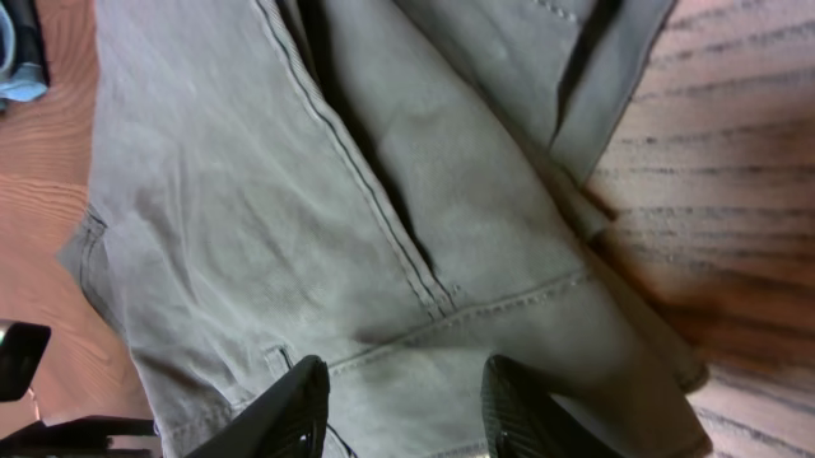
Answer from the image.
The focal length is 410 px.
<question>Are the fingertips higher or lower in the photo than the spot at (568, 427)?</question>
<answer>higher</answer>
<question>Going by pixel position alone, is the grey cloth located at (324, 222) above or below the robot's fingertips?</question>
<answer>above</answer>
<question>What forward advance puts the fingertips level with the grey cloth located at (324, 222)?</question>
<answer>about 2.1 inches</answer>
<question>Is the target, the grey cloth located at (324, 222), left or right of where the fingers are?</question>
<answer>left</answer>
